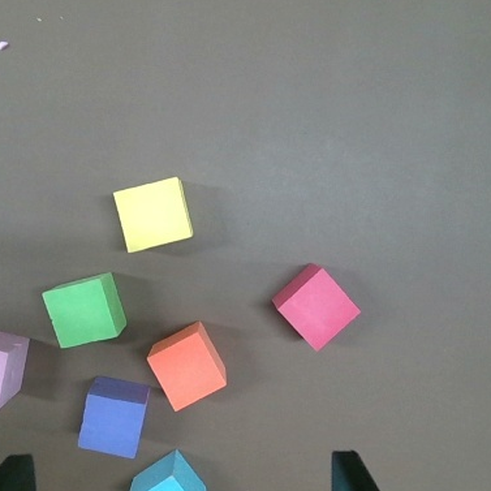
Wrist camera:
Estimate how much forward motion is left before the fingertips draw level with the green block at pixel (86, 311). 330 millimetres
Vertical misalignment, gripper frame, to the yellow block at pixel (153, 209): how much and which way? Up: 86 millimetres
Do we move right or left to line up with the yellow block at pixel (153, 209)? Left
